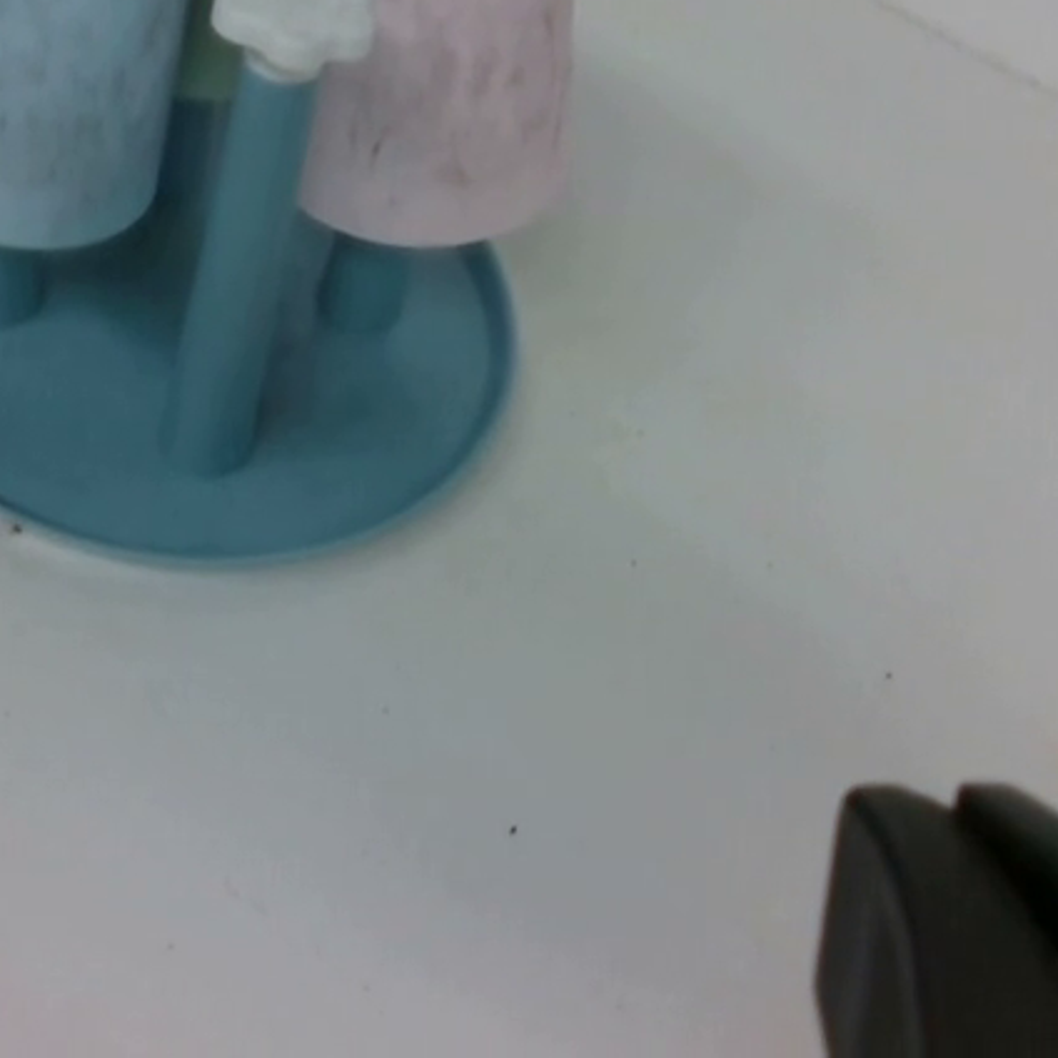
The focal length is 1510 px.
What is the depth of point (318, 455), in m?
0.397
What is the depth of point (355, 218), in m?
0.361
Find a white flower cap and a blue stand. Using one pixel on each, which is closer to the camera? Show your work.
White flower cap: at (293, 3), depth ≈ 28.3 cm
Blue stand: at (73, 447), depth ≈ 38.3 cm
Comparison: 28.3 < 38.3
Closer to the camera: white flower cap
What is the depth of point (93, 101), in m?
0.319
